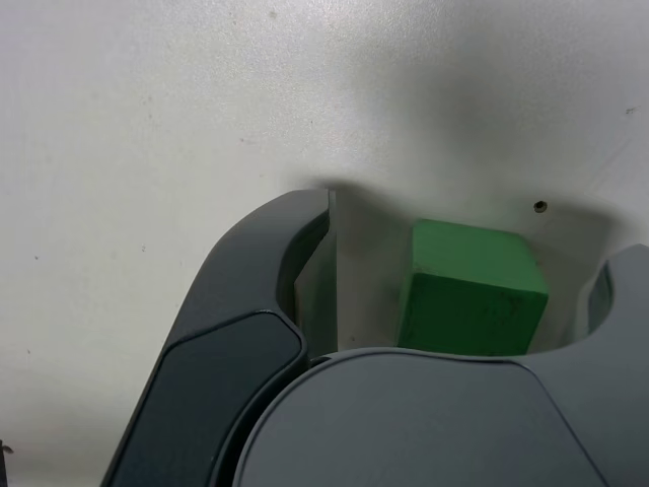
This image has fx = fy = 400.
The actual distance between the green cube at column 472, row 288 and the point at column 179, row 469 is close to 8.8 centimeters.
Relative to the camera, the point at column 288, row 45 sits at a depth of 12.7 centimeters.
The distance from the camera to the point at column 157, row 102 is 14.6 centimeters.
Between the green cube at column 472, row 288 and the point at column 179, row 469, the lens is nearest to the point at column 179, row 469.
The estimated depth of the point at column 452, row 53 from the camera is 11.9 centimeters.
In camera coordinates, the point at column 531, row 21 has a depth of 11.3 centimeters.
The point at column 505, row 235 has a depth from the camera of 13.8 centimeters.
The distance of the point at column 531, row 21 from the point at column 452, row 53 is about 2.3 centimeters.
